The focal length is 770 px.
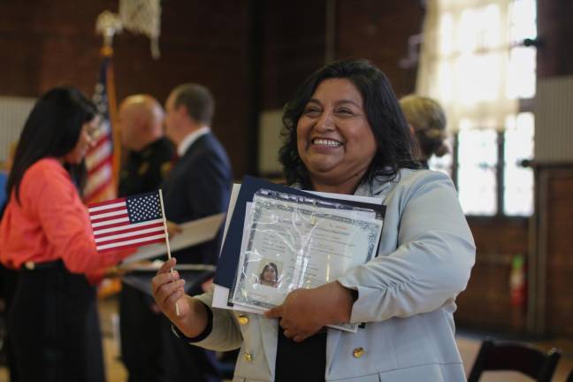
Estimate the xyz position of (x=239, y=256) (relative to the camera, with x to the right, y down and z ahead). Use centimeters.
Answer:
(-10, 14, 164)

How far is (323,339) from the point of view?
160cm

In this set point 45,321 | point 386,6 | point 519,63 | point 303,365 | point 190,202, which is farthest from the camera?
point 386,6

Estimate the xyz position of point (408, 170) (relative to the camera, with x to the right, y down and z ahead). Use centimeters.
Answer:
(27, -5, 173)

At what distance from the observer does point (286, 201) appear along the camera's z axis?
1.63m

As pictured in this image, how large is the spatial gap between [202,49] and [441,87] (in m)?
3.99

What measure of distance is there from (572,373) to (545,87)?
623 cm

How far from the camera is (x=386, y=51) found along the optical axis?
9.91 m

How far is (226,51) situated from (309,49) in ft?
4.24

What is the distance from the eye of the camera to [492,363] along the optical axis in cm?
273

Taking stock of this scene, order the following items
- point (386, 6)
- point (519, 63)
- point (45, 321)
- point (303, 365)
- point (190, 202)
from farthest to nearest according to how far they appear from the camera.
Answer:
point (386, 6), point (519, 63), point (190, 202), point (45, 321), point (303, 365)

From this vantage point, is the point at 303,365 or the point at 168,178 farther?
the point at 168,178

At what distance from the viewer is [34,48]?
1028 centimetres

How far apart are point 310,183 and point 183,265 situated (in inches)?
90.6

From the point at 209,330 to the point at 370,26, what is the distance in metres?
8.84

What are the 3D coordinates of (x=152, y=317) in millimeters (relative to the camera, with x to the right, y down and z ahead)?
(-759, 719, 4359)

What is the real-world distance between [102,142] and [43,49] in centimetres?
340

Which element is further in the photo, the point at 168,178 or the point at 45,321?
the point at 168,178

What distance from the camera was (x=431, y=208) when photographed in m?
1.57

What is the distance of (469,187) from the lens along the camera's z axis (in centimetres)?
870

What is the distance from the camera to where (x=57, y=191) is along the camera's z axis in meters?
3.02

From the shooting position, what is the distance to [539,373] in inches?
101

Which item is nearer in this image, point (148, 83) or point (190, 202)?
point (190, 202)
